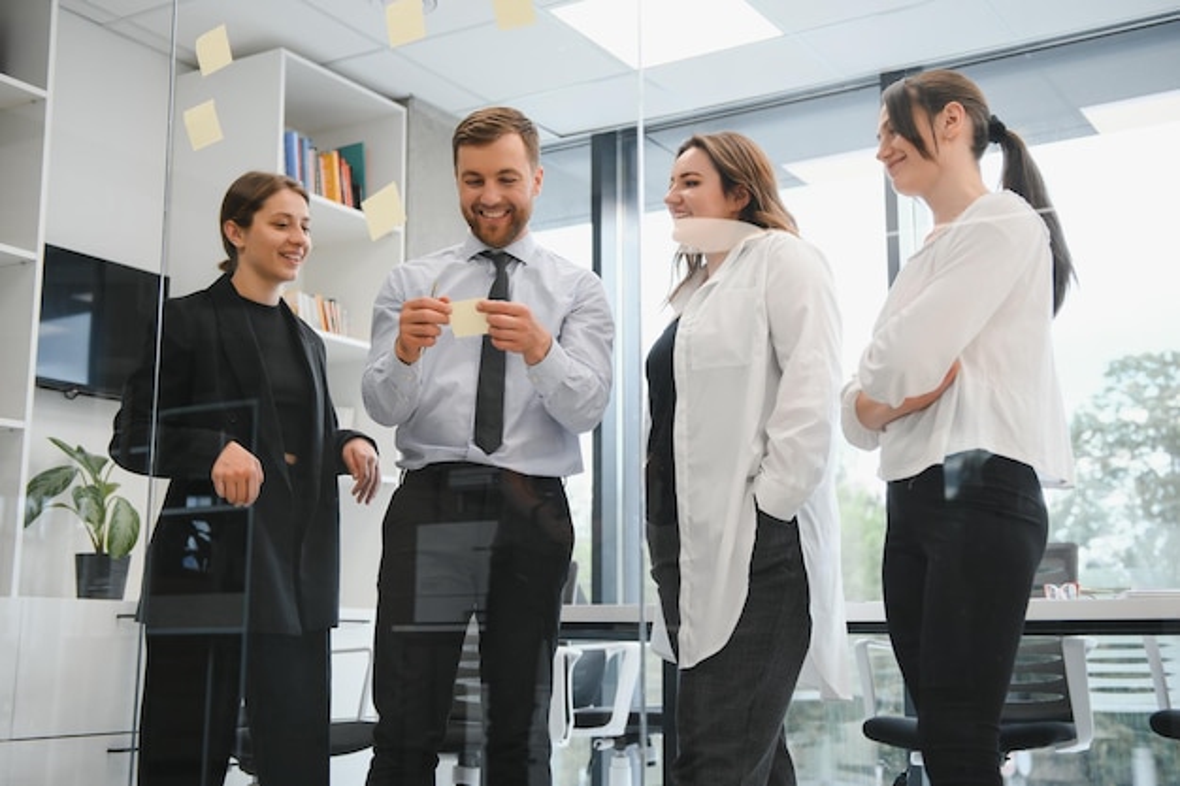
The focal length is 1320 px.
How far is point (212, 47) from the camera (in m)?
3.08
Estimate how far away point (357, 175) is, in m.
2.87
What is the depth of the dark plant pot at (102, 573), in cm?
299.8
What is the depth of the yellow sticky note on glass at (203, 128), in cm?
306.8
